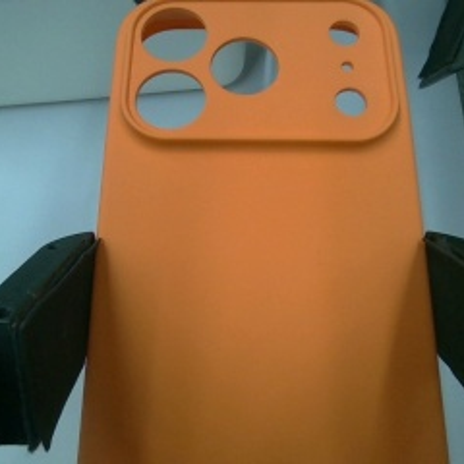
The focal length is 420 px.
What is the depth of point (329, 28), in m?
0.100
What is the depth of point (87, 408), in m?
0.080
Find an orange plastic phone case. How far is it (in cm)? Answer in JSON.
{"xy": [261, 362], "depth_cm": 8.0}
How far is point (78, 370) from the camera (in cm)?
8.1
